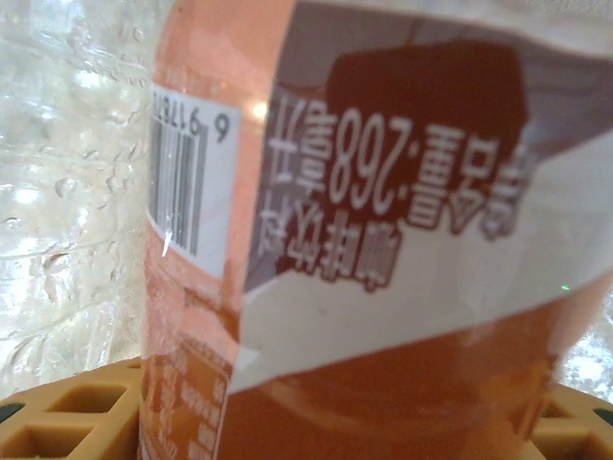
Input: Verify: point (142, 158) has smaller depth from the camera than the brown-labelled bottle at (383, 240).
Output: No
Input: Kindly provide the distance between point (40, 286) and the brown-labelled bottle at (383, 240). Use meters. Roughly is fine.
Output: Roughly 0.12 meters
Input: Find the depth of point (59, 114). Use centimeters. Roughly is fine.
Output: Roughly 11 centimeters
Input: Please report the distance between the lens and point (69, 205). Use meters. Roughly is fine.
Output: Roughly 0.11 meters
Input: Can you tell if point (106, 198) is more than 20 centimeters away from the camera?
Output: No
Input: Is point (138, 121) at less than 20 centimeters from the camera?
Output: Yes
